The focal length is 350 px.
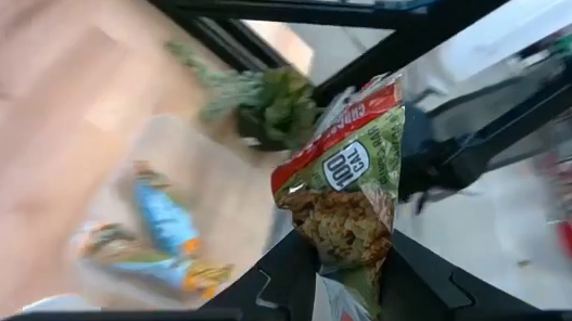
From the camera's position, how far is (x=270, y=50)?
0.539 meters

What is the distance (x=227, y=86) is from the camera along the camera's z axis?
0.445 metres

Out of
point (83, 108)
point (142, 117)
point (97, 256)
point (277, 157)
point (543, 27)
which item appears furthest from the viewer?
point (543, 27)

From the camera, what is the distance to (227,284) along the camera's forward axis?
0.309 m

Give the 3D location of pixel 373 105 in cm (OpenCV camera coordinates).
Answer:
(2.2, -1.4, 8.7)

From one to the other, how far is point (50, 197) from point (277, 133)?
217 mm

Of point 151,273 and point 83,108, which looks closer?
point 151,273

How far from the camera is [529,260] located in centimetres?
307.3

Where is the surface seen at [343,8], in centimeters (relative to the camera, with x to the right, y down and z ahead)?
(6.6, -17.4, 40.3)

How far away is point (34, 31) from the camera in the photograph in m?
0.341

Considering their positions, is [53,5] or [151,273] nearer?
[151,273]

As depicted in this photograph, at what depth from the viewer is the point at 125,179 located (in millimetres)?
344

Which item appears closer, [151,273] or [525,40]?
[151,273]

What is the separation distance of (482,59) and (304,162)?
15.860ft

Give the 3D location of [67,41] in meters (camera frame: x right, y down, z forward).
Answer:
(-0.209, -0.114, 0.358)

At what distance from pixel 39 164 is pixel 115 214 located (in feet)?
0.232

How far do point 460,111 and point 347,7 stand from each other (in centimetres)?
191.3

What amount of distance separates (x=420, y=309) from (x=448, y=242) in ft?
8.235

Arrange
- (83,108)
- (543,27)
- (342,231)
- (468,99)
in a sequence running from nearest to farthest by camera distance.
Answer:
(342,231) < (83,108) < (468,99) < (543,27)

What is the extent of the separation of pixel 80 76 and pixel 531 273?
3757mm

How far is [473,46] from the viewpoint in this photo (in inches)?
159.13

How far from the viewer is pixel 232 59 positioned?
0.488 metres

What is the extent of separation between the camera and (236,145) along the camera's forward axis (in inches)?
17.68
